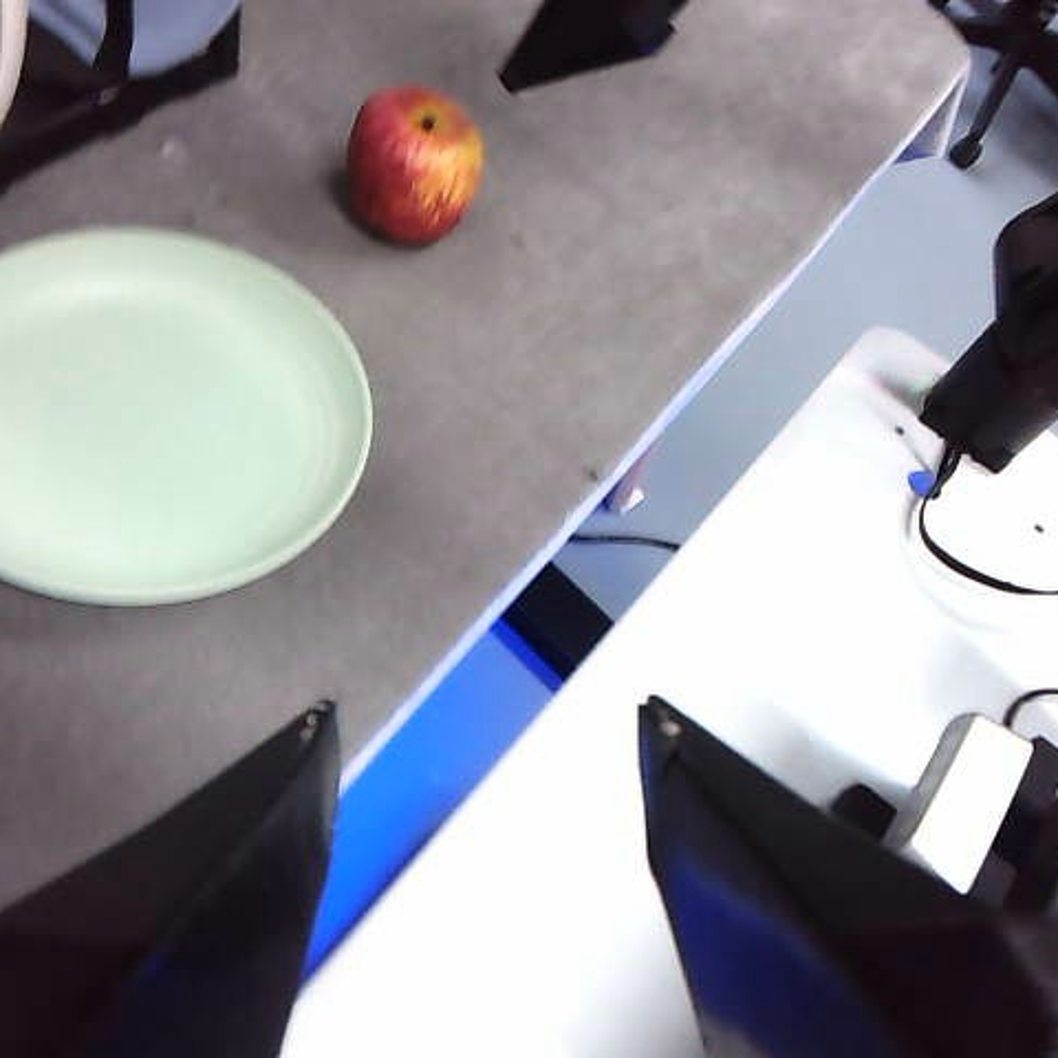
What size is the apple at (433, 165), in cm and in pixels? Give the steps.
Physical size: about 7.2 cm
Endpoints: (347, 165), (481, 165)
Size in pixels = 481 - 347 = 134 px
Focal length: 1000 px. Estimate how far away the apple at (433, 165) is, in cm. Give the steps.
Depth = focal length * physical size / size in pixels = 1000 * 7.2 / 134 = 53.7 cm
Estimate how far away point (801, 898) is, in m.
0.083
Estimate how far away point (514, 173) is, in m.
0.612
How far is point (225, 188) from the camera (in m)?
0.548
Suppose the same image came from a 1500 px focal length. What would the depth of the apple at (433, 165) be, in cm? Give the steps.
Depth = focal length * physical size / size in pixels = 1500 * 7.2 / 134 = 80.6 cm
